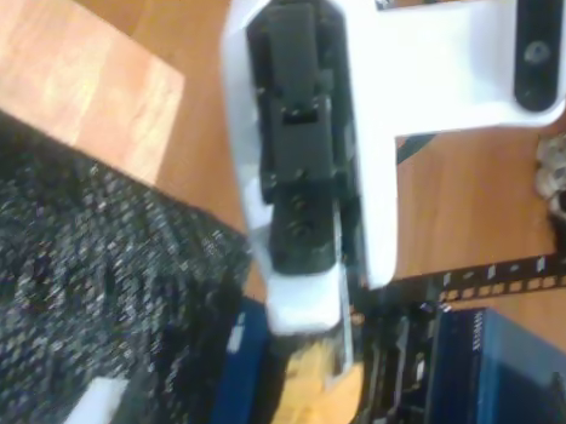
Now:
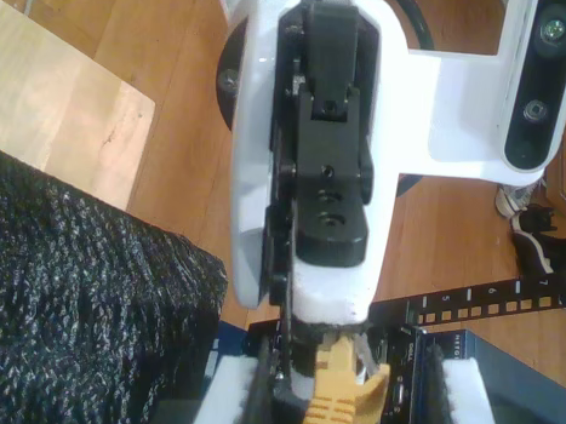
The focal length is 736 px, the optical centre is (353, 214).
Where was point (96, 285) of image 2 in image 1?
[121, 258]
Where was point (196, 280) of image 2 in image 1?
[221, 255]
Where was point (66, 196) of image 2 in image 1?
[93, 170]
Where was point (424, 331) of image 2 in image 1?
[446, 308]
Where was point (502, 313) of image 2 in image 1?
[524, 290]
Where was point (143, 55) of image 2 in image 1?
[180, 32]
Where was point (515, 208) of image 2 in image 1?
[555, 188]
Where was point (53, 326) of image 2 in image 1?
[78, 298]
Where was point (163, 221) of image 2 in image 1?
[199, 197]
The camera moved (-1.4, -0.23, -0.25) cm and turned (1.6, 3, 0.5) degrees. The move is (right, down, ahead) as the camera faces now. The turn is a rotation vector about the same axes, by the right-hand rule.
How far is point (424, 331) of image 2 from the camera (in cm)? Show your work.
Same point in image 1: (446, 308)
Lens distortion: small
Without the rotation = (446, 308) rotated by (-1.6, -3, -0.5) degrees = (408, 328)
Shift in x = 408 − 424 = -16 px
Pixels from centre = 408 − 353 = 55 px
Depth = (focal length × move right − pixels from centre × move ahead) ÷ shift = (736 × (-1.4) − 55 × (-0.25)) ÷ (-16) = (-1030.4 − (-13.75)) ÷ (-16) = -1016.65 ÷ (-16) = 63.5 cm
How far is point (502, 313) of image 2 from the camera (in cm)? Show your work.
Same point in image 1: (524, 290)
Lens distortion: small
Without the rotation = (524, 290) rotated by (-1.6, -3, -0.5) degrees = (485, 309)
Shift in x = 485 − 502 = -17 px
Pixels from centre = 485 − 353 = 132 px
Depth = (focal length × move right − pixels from centre × move ahead) ÷ shift = (736 × (-1.4) − 132 × (-0.25)) ÷ (-17) = (-1030.4 − (-33)) ÷ (-17) = -997.4 ÷ (-17) = 58.7 cm
